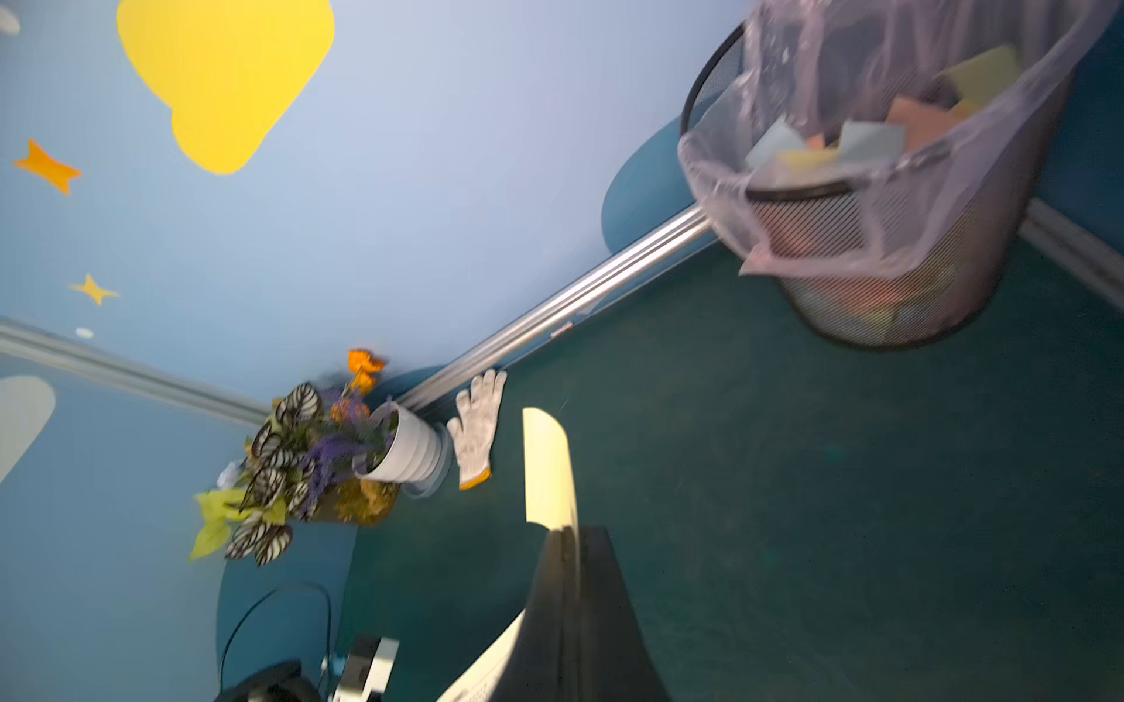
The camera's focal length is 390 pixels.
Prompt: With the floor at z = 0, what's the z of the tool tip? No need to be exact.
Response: 39 cm

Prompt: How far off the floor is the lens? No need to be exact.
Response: 47 cm

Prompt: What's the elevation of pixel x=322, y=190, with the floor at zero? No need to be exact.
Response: 41 cm

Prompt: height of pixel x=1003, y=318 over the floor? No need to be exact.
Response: 0 cm

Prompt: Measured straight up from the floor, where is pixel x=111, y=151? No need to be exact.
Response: 58 cm

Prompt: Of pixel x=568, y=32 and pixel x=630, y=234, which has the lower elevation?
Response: Pixel x=630, y=234

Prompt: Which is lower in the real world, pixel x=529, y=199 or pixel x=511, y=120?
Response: Pixel x=529, y=199

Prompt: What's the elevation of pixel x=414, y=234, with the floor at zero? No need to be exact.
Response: 30 cm

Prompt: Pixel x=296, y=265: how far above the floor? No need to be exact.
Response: 38 cm

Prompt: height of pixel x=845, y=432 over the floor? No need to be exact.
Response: 0 cm

